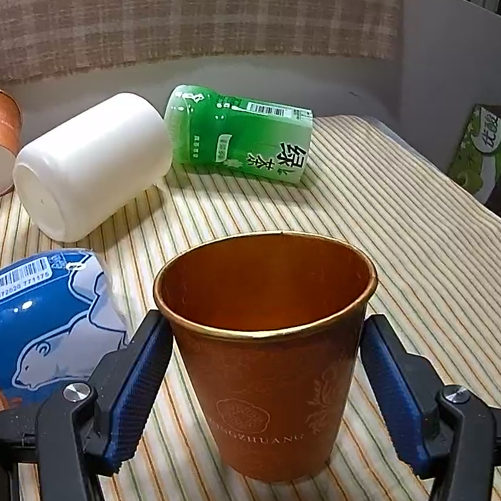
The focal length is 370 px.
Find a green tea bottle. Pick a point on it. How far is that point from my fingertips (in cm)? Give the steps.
Where the fingertips would meet: at (262, 322), depth ≈ 13.1 cm
Green tea bottle: at (245, 132), depth ≈ 27.9 cm
Ahead = object depth - fingertip depth = 27.9 - 13.1 = 14.8 cm
Right of the fingertips ≈ -1.4 cm
Down from the fingertips ≈ -10.6 cm
Straight-line distance = √(ahead² + right² + down²) = √(14.8² + (-1.4)² + (-10.6)²) = 18.3 cm
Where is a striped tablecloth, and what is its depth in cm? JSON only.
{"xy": [414, 229], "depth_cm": 28.8}
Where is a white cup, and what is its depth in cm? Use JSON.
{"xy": [92, 164], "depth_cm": 20.4}
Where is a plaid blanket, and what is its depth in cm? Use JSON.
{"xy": [118, 5], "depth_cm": 28.9}
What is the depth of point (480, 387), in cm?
18.1
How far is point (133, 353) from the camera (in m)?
0.091
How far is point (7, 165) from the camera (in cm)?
24.1
